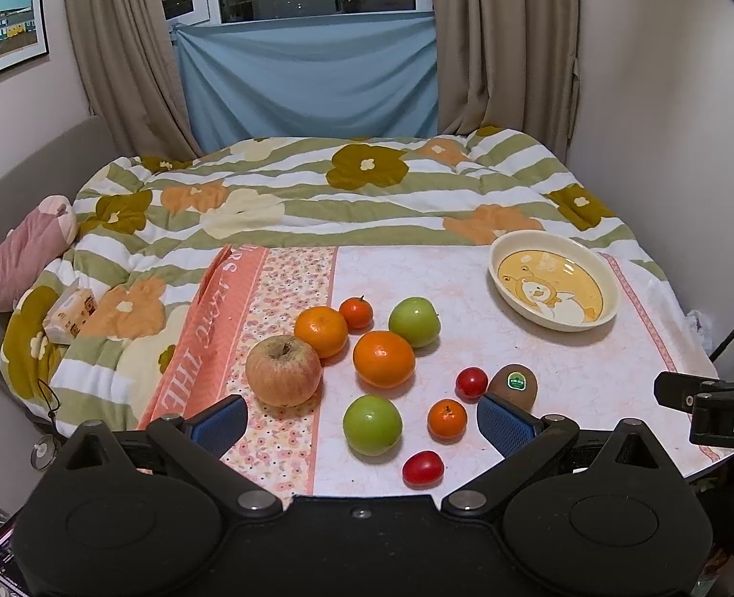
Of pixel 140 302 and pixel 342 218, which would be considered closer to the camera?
pixel 140 302

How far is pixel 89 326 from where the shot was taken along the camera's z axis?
0.648 meters

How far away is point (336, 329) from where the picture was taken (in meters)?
0.373

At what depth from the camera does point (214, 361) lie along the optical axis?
388mm

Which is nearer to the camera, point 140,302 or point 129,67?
point 140,302

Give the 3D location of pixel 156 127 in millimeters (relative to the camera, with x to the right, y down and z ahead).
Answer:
(-934, -780, 1264)

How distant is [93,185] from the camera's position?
981 millimetres

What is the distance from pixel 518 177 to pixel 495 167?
0.320 ft

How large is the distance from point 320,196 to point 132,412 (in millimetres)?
759

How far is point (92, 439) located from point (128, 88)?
1699 millimetres

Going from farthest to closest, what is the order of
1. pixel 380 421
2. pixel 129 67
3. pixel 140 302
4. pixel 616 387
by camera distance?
pixel 129 67
pixel 140 302
pixel 616 387
pixel 380 421

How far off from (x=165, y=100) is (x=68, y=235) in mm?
804

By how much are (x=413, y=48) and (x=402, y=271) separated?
132.2cm

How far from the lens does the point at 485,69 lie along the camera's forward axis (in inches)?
43.36

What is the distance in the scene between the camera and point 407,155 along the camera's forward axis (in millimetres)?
1065

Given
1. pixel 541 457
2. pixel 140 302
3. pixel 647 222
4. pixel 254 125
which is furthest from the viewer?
pixel 254 125

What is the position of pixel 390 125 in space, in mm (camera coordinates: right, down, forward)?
(112, -805, 1528)

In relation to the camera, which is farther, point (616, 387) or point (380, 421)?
point (616, 387)

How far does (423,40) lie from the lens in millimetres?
1248

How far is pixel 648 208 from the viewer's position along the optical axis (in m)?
0.935

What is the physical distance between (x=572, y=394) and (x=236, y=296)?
440 mm

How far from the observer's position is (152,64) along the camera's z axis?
3.456 feet

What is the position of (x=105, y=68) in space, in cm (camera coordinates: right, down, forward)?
(-113.1, -102.9, 99.4)
